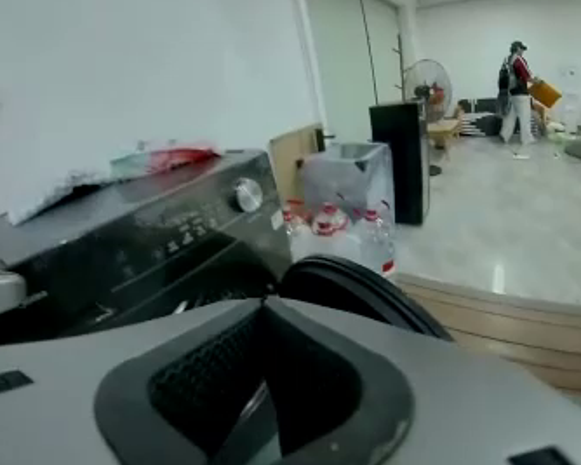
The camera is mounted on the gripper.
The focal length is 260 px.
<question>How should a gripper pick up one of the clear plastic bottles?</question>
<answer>Grip it gently around the neck or handle so that the thin plastic doesn't get crushed.</answer>
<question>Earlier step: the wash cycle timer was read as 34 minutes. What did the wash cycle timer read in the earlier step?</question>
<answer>It read 34 minutes.</answer>
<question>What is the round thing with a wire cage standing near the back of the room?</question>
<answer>It is a standing electric fan.</answer>
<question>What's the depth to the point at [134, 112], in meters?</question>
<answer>0.877</answer>
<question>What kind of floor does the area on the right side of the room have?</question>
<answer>It has a pale, shiny, smooth floor with a wood-look strip along its near edge.</answer>
